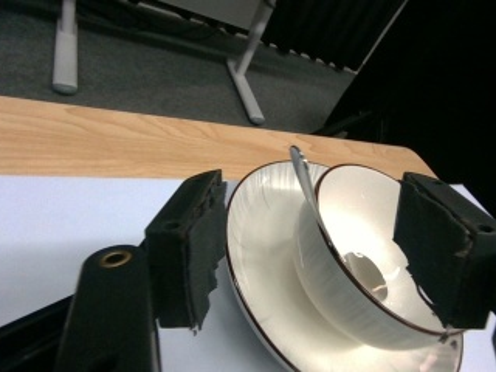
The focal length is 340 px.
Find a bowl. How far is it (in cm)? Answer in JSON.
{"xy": [363, 293], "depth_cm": 15.2}
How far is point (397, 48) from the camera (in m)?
1.295
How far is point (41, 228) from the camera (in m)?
0.177
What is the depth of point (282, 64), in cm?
218.8
